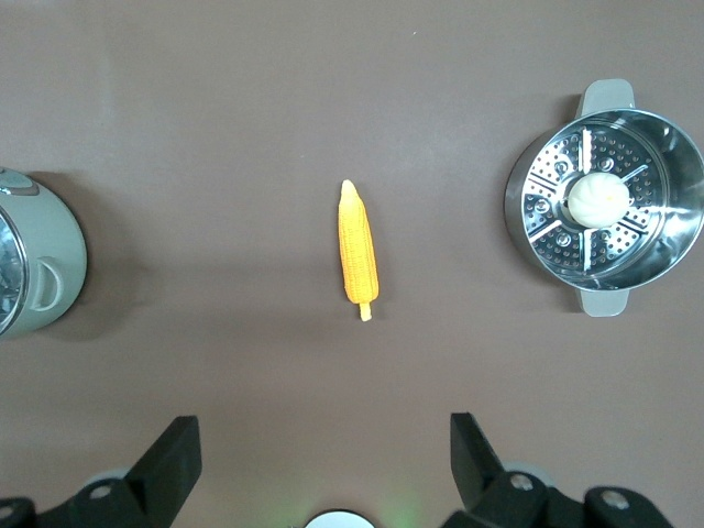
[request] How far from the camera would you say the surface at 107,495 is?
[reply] 101 millimetres.
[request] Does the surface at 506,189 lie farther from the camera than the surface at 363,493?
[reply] No.
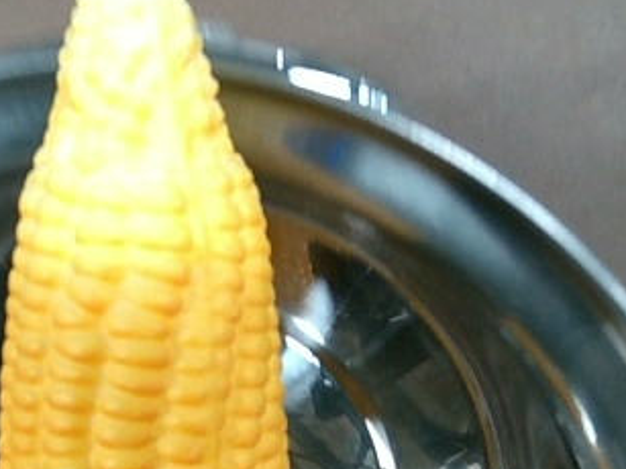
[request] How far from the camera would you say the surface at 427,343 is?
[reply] 195 millimetres.
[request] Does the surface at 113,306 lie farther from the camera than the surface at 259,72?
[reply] No.
